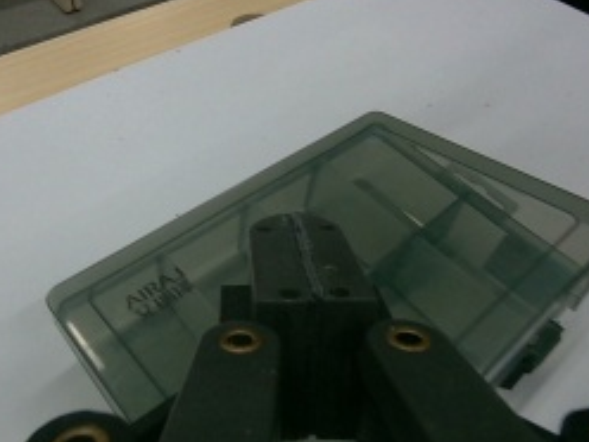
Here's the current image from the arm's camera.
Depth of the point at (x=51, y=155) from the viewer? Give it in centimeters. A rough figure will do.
~30cm

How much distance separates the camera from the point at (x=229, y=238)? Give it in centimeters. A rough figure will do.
~24cm

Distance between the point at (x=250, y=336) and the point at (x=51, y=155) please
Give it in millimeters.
~276mm

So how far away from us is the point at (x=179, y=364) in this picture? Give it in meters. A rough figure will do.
~0.19m

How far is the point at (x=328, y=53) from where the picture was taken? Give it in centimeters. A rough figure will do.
~41cm

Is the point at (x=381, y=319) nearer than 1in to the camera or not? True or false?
false

